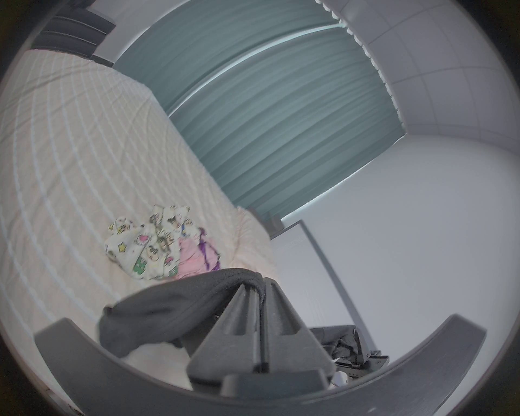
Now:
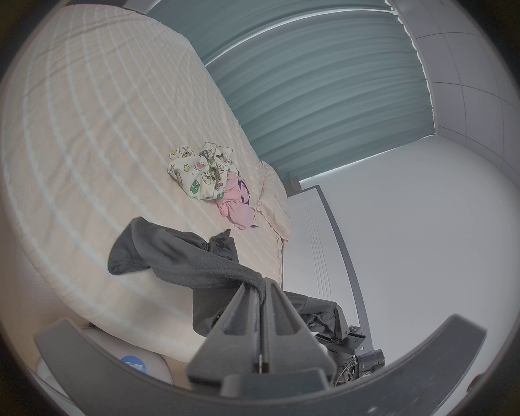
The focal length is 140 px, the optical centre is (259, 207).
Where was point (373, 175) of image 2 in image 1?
[356, 197]
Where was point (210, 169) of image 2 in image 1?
[159, 239]
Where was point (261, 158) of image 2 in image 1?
[236, 202]
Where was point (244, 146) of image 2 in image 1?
[213, 195]
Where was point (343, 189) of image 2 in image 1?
[328, 219]
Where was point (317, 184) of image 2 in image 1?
[300, 219]
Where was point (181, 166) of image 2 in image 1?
[115, 246]
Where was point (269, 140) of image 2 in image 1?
[243, 182]
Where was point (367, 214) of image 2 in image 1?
[361, 243]
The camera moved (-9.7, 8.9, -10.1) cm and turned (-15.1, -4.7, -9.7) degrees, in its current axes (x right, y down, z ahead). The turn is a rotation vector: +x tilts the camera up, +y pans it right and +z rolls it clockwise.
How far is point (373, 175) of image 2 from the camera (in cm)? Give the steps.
In image 1: (356, 197)
Lens distortion: too large to triangulate
Estimated depth ~ 115.9 cm
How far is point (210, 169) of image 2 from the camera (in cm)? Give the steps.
In image 1: (159, 239)
Lens distortion: too large to triangulate
Estimated depth ~ 51.0 cm
